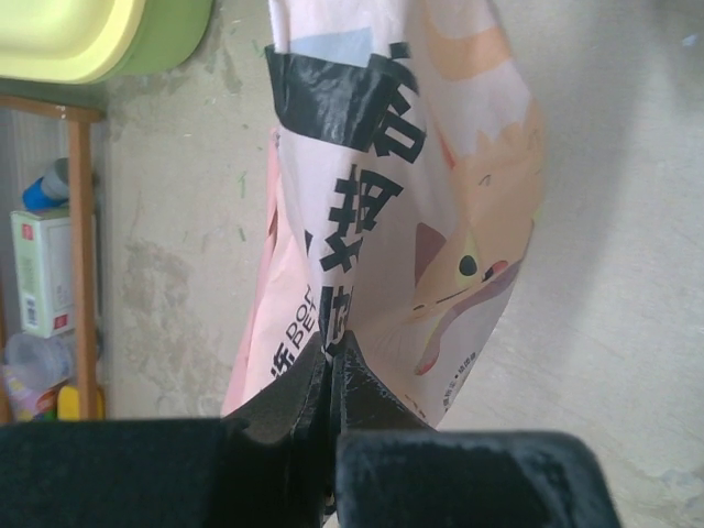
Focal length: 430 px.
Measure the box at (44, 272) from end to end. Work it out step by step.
Physical span ≈ 11.4 cm
Edge pixels: (40, 212), (49, 337)
Apparent span = √((49 - 40)² + (337 - 212)²) = 125 px
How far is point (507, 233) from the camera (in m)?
0.184
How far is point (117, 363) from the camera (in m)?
0.437
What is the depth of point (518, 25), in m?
0.231
